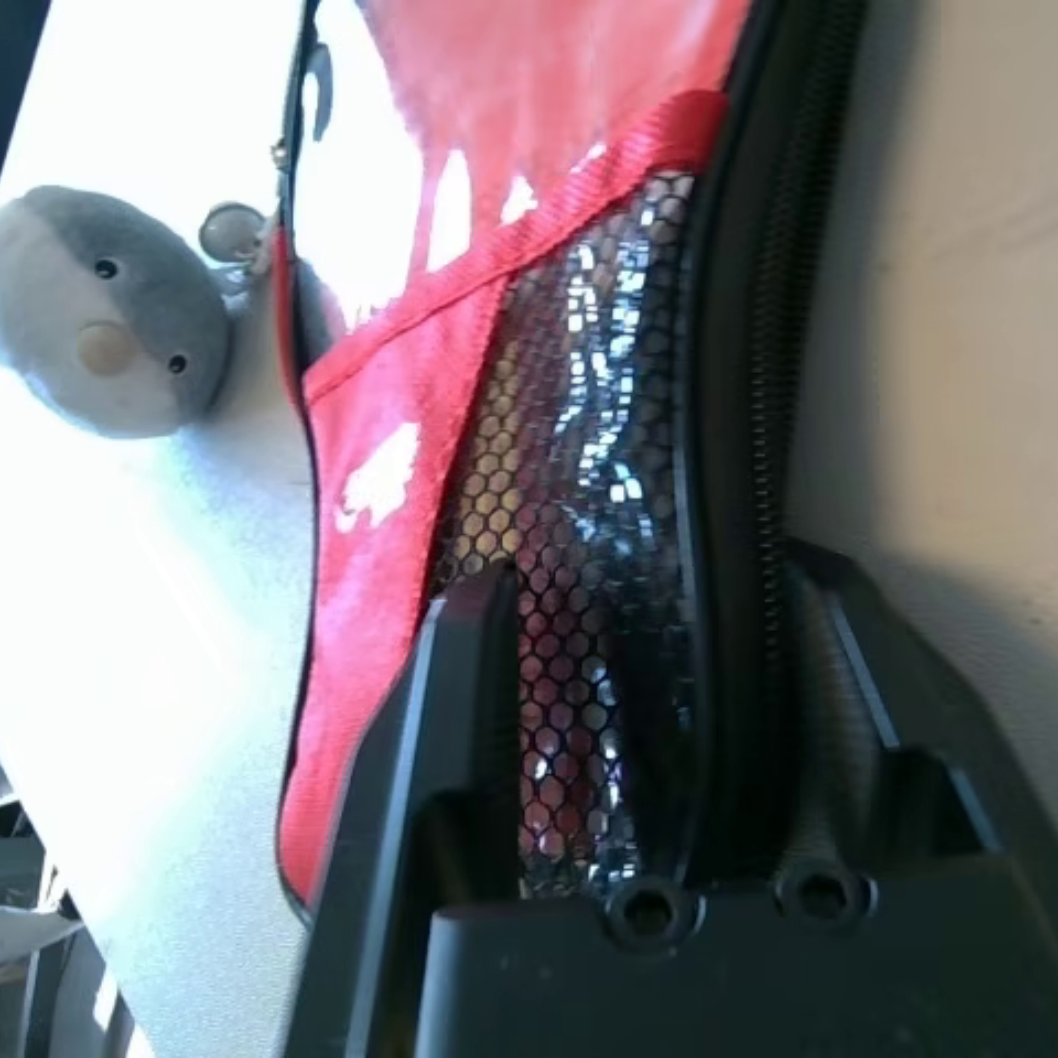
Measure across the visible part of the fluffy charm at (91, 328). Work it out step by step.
Physical span ~ 5.9 cm
Edge pixels: (46, 404), (156, 221)
Apparent span = sqrt((156 - 46)**2 + (404 - 221)**2) = 214 px
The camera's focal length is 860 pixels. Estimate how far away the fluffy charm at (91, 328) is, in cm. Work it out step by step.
Distance = focal length * physical span / apparent span = 860 * 5.9 / 214 = 23.7 cm
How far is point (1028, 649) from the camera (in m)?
0.11
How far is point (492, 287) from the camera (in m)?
0.16
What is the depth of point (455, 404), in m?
0.16
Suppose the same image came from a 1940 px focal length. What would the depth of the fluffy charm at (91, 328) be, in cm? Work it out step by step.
Distance = focal length * physical span / apparent span = 1940 * 5.9 / 214 = 53.5 cm
